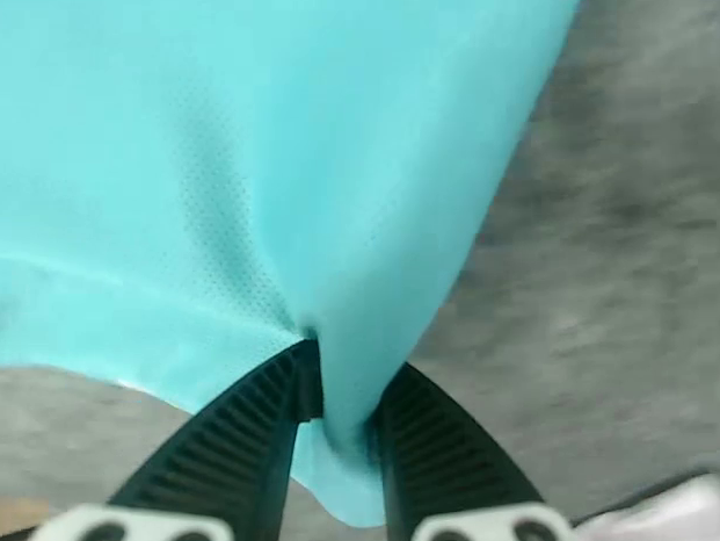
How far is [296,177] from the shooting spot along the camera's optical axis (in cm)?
13.4

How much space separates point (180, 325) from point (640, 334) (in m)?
0.142

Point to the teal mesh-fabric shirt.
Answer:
(226,166)

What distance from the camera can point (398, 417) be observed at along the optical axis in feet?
0.341

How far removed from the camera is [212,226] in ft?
0.466

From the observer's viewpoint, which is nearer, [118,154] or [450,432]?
[450,432]

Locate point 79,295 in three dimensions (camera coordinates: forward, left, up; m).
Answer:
(0.159, 0.084, -0.007)

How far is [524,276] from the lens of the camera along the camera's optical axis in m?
0.158

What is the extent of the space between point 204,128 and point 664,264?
134 millimetres

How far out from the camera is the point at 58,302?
0.525ft

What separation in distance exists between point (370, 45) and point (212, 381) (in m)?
0.105

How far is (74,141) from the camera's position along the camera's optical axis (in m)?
0.135

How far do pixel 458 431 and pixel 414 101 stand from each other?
0.232 feet

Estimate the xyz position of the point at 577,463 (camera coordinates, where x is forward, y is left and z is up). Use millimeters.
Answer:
(196, -81, -72)

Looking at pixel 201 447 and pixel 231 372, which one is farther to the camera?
pixel 231 372

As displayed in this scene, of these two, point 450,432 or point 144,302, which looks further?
point 144,302

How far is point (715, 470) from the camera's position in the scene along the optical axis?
19.6 centimetres

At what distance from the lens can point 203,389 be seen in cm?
16.1
